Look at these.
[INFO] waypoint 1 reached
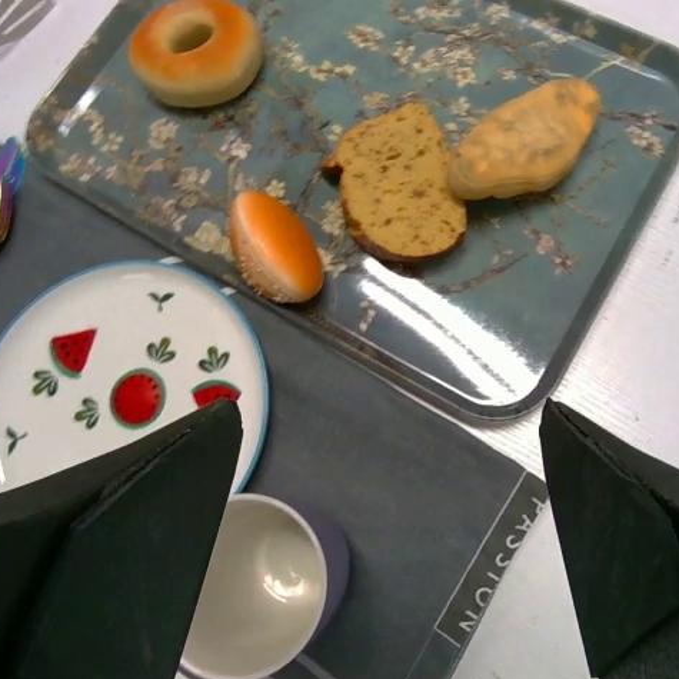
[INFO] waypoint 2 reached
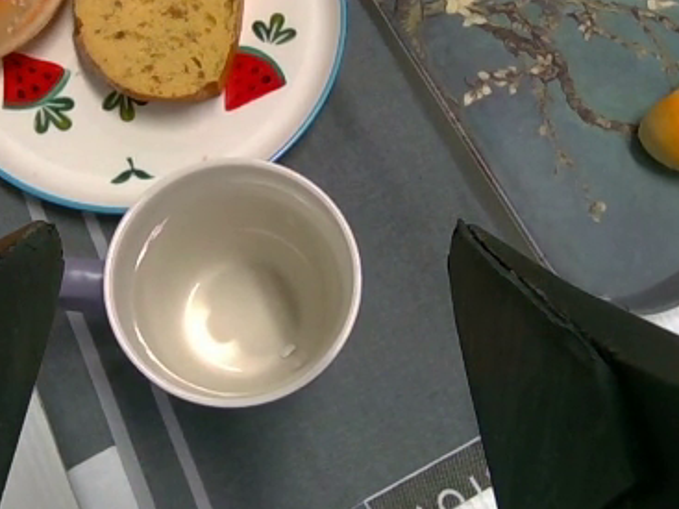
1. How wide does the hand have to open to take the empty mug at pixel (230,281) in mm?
82
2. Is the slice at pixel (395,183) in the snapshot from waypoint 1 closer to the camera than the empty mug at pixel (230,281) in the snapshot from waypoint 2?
no
